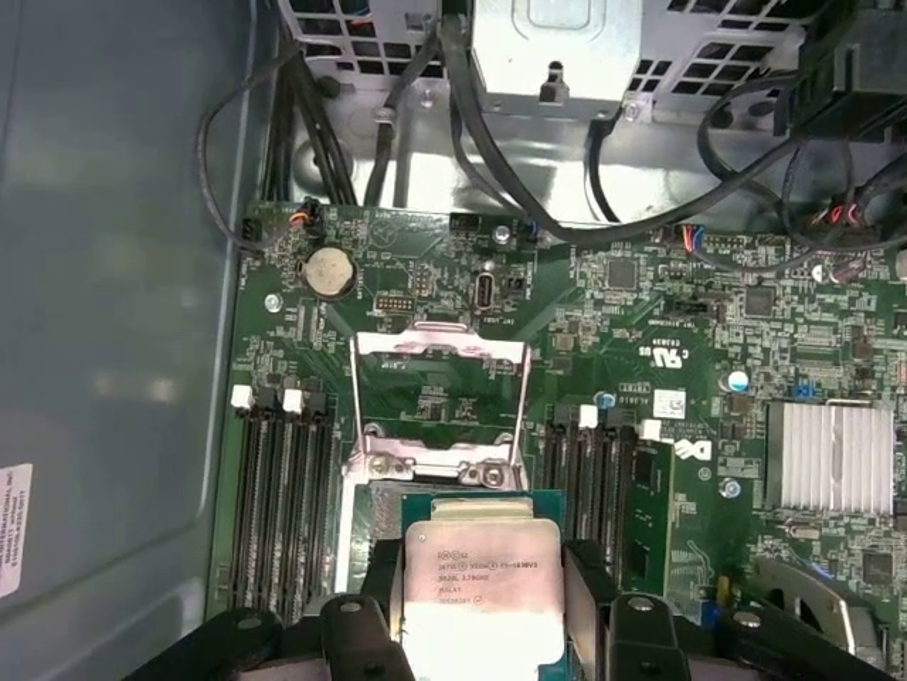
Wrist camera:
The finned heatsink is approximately 2 inches in width.
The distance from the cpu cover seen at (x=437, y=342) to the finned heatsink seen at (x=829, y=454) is 6 inches.
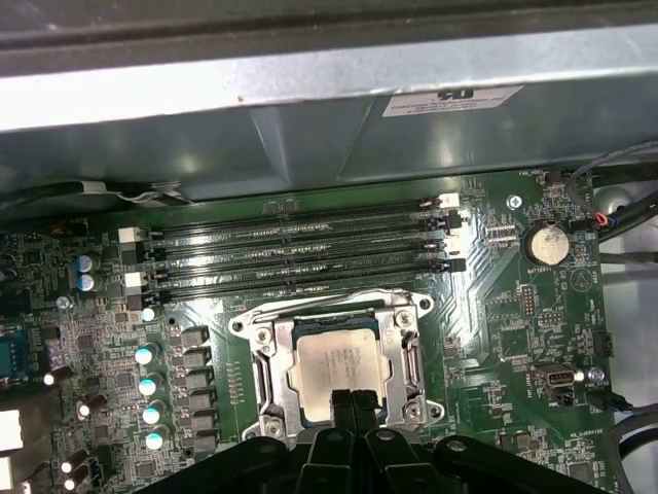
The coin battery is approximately 1 inch in width.
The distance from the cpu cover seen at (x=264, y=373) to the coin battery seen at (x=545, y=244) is 6 inches.
